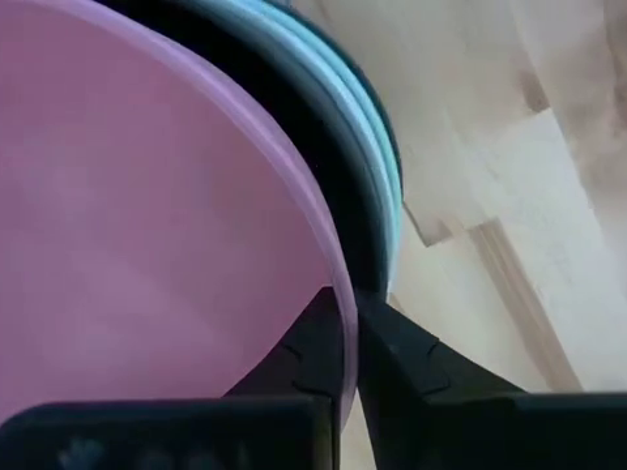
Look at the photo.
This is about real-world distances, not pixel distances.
Query: How far from the spot at pixel x=59, y=183 is the spot at pixel x=369, y=344?
Result: ~107 millimeters
Query: I want the one farther from the camera, the spot at pixel x=59, y=183 or the spot at pixel x=369, y=344.
Result: the spot at pixel x=59, y=183
Query: Check which of the spot at pixel x=529, y=263 and the spot at pixel x=85, y=434 is farther from the camera.
Result: the spot at pixel x=529, y=263
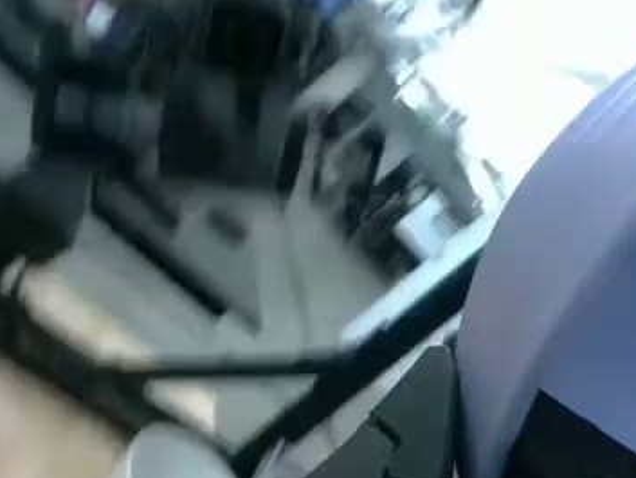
Query: How far from the spot at pixel x=195, y=18 is the spot at pixel x=2, y=280?
Result: ~410 millimeters
Query: I want the one farther from the camera, the spot at pixel x=211, y=15 or the spot at pixel x=505, y=381.
Result: the spot at pixel x=211, y=15
Query: Check which of the spot at pixel x=2, y=280 and the spot at pixel x=447, y=441 is farther from the camera.
Result: the spot at pixel x=2, y=280
